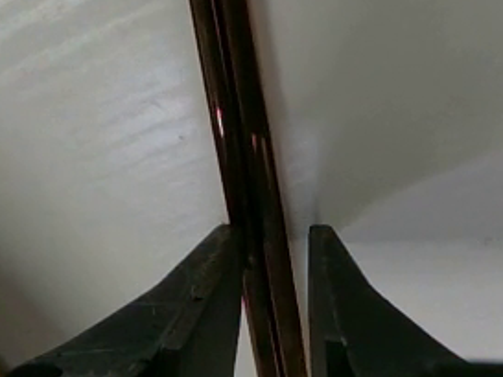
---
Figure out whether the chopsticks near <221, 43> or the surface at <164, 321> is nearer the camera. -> The surface at <164, 321>.
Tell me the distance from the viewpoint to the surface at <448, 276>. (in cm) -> Approximately 15.9 cm.
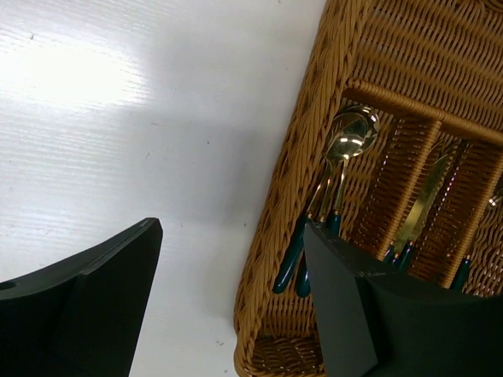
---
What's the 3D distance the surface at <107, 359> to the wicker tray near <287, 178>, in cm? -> Approximately 19.9 cm.
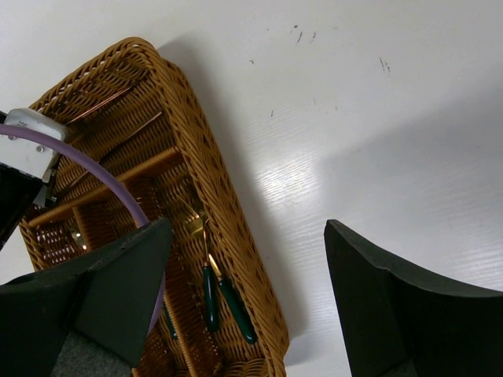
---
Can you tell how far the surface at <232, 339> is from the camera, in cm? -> Approximately 36.9 cm.
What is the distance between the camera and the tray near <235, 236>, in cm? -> Approximately 32.5 cm.
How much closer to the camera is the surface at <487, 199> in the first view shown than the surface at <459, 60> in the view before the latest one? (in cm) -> 17.0 cm.
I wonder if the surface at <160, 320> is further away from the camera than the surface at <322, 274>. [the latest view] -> Yes.
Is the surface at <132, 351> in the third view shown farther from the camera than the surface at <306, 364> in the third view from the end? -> No.
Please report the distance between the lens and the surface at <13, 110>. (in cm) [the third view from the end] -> Approximately 13.9 cm.
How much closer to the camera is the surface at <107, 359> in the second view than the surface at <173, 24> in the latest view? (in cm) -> 26.3 cm.
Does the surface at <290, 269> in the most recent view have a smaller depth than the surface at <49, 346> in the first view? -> No.
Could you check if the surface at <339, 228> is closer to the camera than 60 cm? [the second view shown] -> Yes.
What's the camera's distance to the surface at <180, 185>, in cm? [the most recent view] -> Approximately 36.9 cm.
